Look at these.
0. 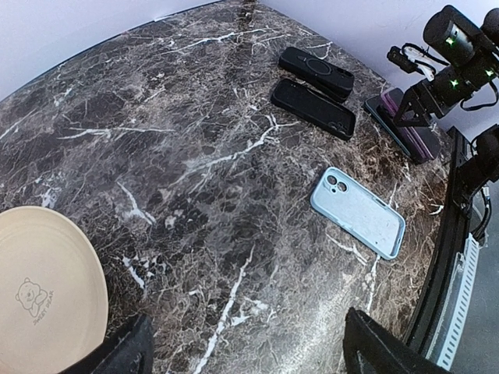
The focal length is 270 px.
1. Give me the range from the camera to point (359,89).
Roughly 51.4 centimetres.
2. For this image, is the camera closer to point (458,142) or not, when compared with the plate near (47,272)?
No.
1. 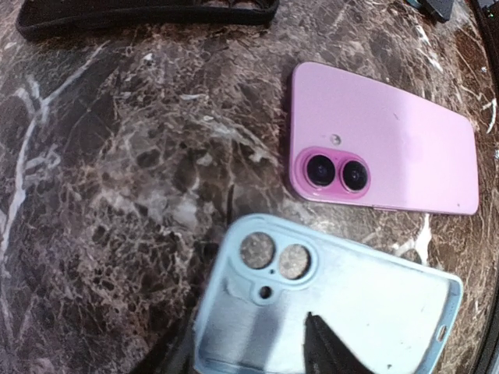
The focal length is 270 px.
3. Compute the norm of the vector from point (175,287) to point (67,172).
It's about 7.0 centimetres.
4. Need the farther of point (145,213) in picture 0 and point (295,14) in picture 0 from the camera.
Probably point (295,14) in picture 0.
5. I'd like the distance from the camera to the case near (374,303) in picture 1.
Maybe 11.7 centimetres.
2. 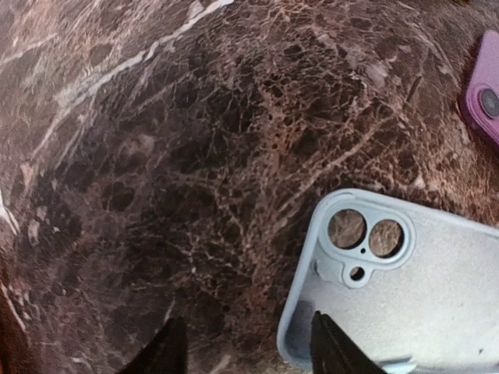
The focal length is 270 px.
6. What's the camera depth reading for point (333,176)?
About 10.3 centimetres.
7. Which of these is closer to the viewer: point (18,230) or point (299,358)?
Point (299,358) is nearer the lens.
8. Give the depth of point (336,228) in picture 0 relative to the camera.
Roughly 33.4 centimetres from the viewpoint.
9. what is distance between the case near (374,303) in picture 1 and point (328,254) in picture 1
Around 4.1 centimetres.
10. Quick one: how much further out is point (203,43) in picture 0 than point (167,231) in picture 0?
The gap is 18.5 centimetres.
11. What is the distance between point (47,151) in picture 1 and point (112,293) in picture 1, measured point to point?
~7.1 centimetres
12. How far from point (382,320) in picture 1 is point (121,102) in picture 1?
Roughly 17.0 centimetres in a straight line.
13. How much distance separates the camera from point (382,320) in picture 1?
Its depth is about 11.7 centimetres.
